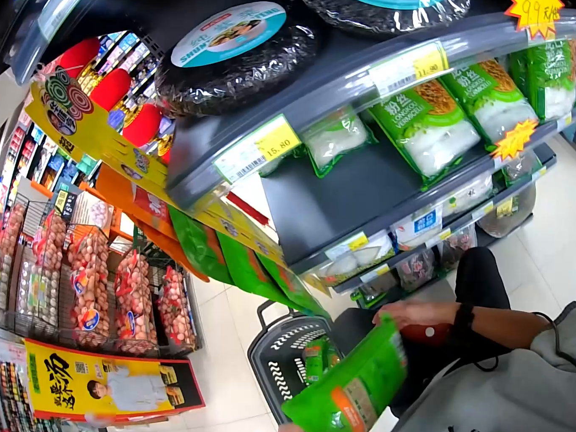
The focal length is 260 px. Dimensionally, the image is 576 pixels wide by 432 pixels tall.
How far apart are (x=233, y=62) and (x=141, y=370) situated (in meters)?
1.598

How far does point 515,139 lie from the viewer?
35.5 centimetres

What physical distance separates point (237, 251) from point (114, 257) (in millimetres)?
2156

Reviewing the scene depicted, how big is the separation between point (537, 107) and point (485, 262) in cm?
49.3

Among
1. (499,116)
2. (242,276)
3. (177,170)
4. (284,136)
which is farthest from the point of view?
(499,116)

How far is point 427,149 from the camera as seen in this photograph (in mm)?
407

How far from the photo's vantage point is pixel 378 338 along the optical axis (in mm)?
346

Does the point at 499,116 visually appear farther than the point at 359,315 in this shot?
No

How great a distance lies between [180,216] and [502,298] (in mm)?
800

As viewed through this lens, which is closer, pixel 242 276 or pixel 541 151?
pixel 242 276

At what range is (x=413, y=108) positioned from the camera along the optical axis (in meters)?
0.408

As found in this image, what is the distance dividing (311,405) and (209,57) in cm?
40.3

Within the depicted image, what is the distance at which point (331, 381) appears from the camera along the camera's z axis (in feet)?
0.904

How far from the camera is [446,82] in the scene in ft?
1.361

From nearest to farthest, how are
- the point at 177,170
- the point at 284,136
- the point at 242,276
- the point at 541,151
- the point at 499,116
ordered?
the point at 284,136
the point at 177,170
the point at 242,276
the point at 499,116
the point at 541,151

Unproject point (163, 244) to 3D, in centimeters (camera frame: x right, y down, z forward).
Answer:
(-13.1, 2.7, 24.6)

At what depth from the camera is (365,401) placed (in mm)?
273

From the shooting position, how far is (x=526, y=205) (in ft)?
2.439

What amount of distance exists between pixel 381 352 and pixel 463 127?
0.431 meters

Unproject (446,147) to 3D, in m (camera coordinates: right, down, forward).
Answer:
(0.284, -0.134, 0.399)

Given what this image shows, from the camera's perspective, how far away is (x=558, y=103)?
0.291 m

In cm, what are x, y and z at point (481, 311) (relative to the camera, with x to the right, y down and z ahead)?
(33.9, 17.0, 34.5)
